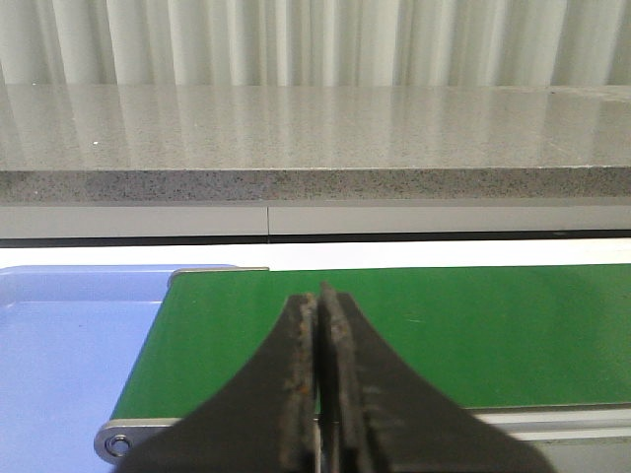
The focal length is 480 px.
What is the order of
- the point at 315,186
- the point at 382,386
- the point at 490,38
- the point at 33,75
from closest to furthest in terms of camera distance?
the point at 382,386
the point at 315,186
the point at 490,38
the point at 33,75

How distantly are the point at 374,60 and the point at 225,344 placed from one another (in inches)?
34.60

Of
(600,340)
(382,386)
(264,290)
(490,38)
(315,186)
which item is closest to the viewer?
(382,386)

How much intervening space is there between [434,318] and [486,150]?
350 mm

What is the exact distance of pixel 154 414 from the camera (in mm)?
256

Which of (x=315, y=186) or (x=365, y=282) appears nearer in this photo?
(x=365, y=282)

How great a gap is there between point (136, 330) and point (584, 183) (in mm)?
508

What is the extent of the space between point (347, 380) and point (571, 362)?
10.52 inches

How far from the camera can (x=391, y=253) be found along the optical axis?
1.834ft

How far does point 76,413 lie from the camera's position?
341mm

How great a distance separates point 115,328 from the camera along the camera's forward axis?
428 mm

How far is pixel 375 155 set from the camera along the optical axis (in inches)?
23.60

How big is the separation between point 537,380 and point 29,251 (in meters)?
0.54

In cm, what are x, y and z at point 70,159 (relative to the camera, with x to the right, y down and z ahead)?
(-29.1, -6.6, 57.7)

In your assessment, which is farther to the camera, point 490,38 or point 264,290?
point 490,38

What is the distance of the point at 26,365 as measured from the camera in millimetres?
386

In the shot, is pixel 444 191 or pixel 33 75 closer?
pixel 444 191

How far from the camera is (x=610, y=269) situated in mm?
396

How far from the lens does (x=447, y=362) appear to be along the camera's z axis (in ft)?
0.96

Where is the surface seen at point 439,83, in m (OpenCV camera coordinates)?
(0.269, -0.288, 1.065)

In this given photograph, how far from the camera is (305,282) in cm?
37.7

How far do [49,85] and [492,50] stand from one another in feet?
3.18

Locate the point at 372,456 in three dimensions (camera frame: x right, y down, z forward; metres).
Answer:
(0.007, 0.031, 0.062)
